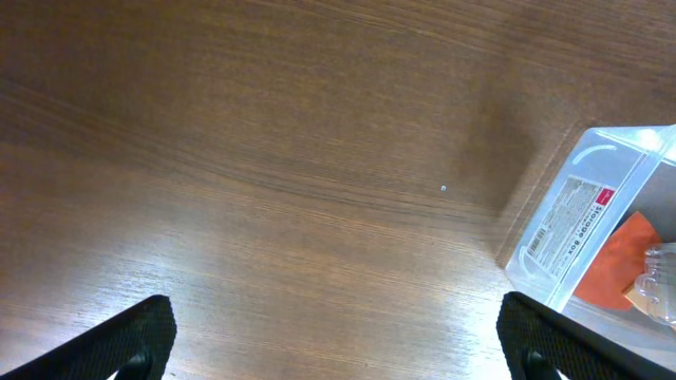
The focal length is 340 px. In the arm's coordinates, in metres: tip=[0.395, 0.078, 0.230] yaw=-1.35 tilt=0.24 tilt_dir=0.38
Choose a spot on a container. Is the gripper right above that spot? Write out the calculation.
Container: pixel (614, 181)
Spot straight below the gripper: (348, 172)
Error right in the picture ~ 0.193 m
Error up in the picture ~ 0.010 m, after correcting for the viewing angle (in raw pixels, the point is below the landing spot)
Picture right, in the arm's axes = (cos(yaw), sin(yaw)) = (cos(-1.35), sin(-1.35)) = (0.219, -0.976)
Picture up, in the arm's axes = (-sin(yaw), cos(yaw)) = (0.976, 0.219)
Move = error right * picture right + error up * picture up = 0.193 * (0.219, -0.976) + 0.010 * (0.976, 0.219) = (0.052, -0.186) m
Goal = tip + move = (0.395, 0.078) + (0.052, -0.186) = (0.447, -0.108) m
Distance to move = sqrt(0.052**2 + (-0.186)**2) = 0.193 m
Lined up (within 0.02 m)? 0.193 >= 0.02, so no
